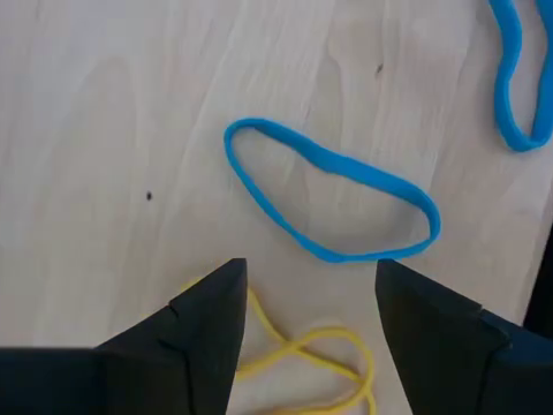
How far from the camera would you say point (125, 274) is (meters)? Around 0.128 meters.
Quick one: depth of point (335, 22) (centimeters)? Around 12.5 centimeters.
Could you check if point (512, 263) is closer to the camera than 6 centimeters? No.
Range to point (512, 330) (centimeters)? Around 6.5 centimeters.
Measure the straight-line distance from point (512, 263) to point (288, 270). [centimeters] Around 8.0 centimeters.
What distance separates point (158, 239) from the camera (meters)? Around 0.127 meters.
